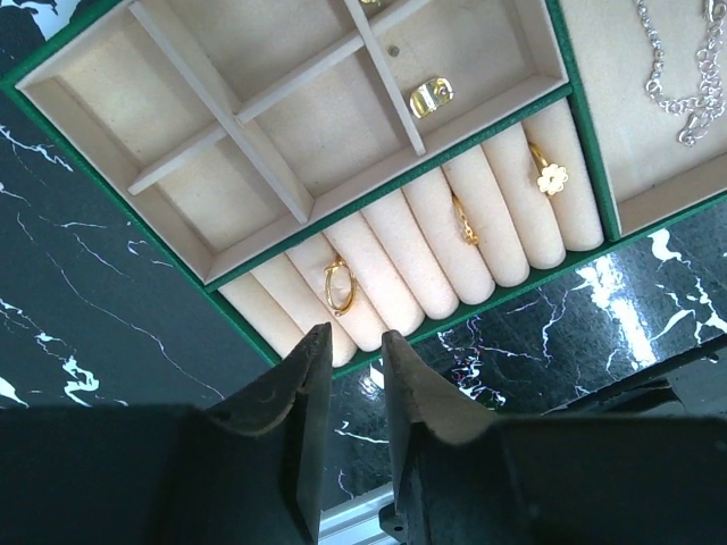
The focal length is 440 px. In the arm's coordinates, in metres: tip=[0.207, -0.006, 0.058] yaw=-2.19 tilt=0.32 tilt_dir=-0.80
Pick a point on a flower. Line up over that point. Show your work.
Flower: pixel (553, 176)
Going straight down, the gripper lands at: (355, 282)
Error right in the picture ≈ 0.067 m
Error up in the picture ≈ 0.046 m
Picture right, in the arm's axes = (cos(yaw), sin(yaw)) = (cos(-2.19), sin(-2.19)) = (-0.580, -0.814)
Picture up, in the arm's axes = (-sin(yaw), cos(yaw)) = (0.814, -0.580)
Move = error right * picture right + error up * picture up = 0.067 * (-0.580, -0.814) + 0.046 * (0.814, -0.580) = (-0.001, -0.081) m
Goal = tip + move = (0.207, -0.006) + (-0.001, -0.081) = (0.206, -0.087) m
Length of the move = sqrt((-0.001)^2 + (-0.081)^2) = 0.081 m
Lined up to begin with (within 0.02 m)? 0.081 >= 0.02, so no
